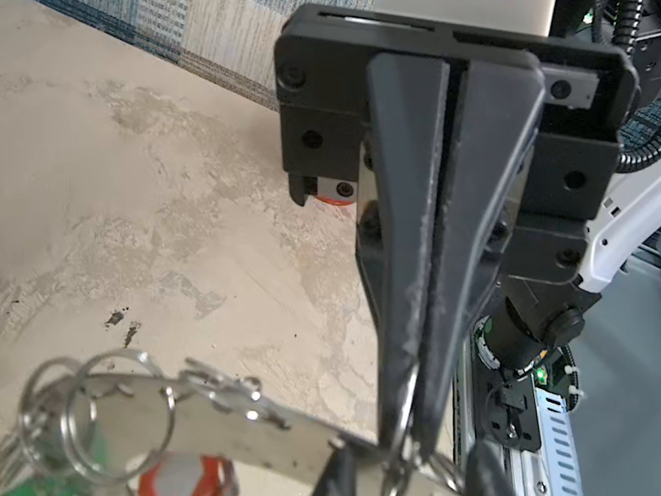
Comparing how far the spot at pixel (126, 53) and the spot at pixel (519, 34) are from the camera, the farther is the spot at pixel (126, 53).
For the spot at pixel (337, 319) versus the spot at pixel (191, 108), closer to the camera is the spot at pixel (337, 319).
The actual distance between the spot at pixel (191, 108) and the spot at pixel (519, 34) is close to 57.6 centimeters.
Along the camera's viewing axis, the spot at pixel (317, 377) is 47.4 centimeters out.
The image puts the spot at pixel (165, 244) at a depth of 51.2 centimeters.
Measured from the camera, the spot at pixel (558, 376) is 56.1 centimeters away.
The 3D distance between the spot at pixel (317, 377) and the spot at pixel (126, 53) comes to 46.7 centimeters.
